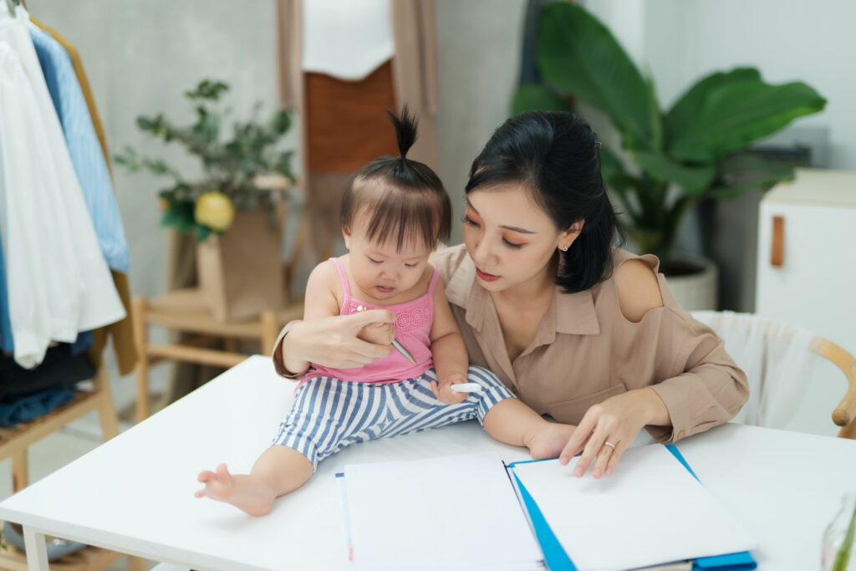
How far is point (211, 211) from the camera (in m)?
2.609
